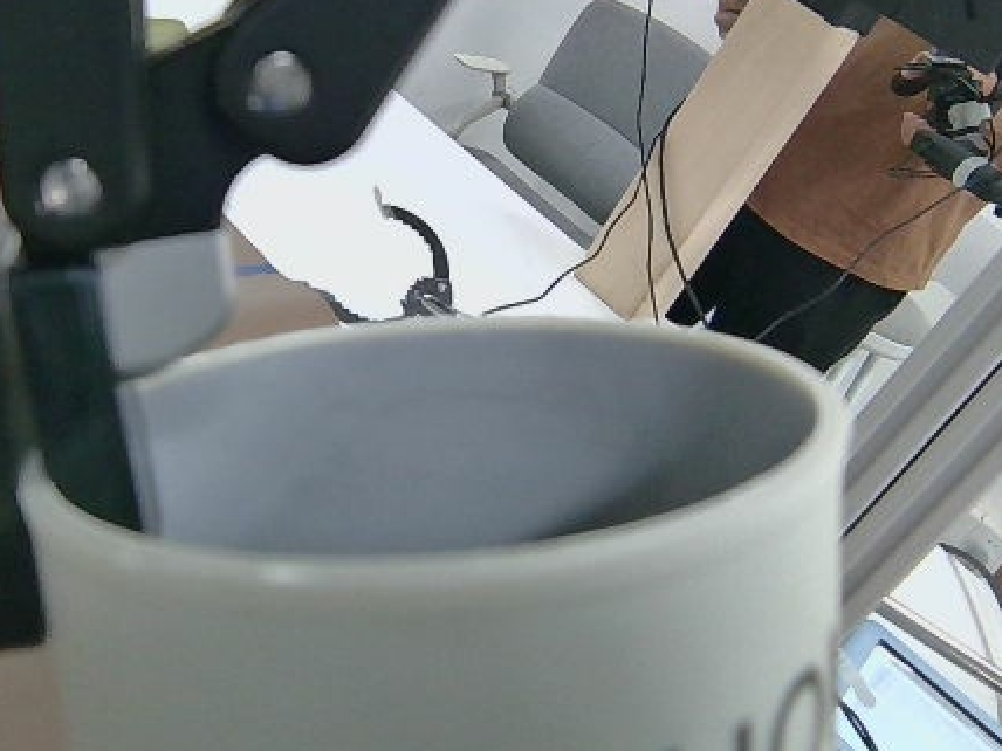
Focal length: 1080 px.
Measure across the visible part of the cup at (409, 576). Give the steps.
Real span ≈ 7.7 cm
Opposite edges: (40, 576), (836, 576)
Apparent span = 836 − 40 = 796 px
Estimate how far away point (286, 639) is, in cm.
8.6
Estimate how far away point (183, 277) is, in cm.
10.7
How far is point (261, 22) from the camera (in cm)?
10.1
